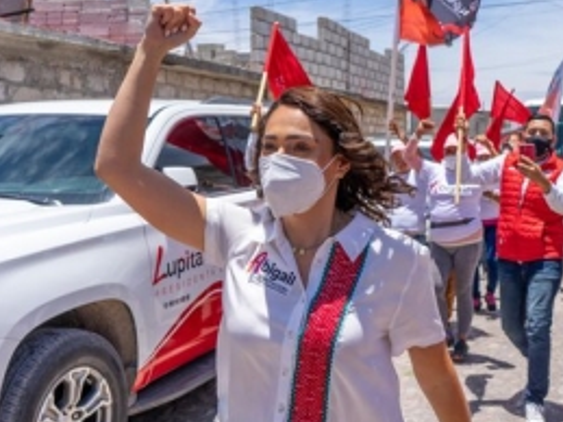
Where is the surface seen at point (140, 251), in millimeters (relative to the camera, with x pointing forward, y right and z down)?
(4136, -708, 196)

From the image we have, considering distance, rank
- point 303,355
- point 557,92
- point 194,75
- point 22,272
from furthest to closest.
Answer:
point 194,75 → point 557,92 → point 22,272 → point 303,355

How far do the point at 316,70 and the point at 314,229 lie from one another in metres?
14.7

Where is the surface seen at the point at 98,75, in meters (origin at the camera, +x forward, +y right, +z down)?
(9.83, -2.22, -1.70)

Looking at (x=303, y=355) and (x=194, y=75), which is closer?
(x=303, y=355)

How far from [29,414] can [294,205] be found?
202cm

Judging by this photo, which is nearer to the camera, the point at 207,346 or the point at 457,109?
the point at 207,346

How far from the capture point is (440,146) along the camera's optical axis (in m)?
6.92

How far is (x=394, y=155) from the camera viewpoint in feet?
17.4

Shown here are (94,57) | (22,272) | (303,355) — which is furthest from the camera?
(94,57)

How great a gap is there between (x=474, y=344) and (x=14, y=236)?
174 inches

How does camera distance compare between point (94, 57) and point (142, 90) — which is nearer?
point (142, 90)

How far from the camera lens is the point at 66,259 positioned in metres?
3.68

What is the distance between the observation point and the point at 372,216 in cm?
206

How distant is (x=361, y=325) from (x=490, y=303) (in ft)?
22.8

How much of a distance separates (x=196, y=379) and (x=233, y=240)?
275 centimetres

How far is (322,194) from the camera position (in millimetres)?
1908

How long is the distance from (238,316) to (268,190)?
12.1 inches

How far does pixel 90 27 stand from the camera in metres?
13.6

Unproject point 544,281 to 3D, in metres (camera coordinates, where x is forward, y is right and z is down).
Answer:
(4.67, 1.65, 0.45)

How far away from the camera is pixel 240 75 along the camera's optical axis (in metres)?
12.3

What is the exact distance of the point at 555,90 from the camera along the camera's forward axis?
18.2 ft

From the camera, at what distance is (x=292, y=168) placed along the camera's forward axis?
189cm
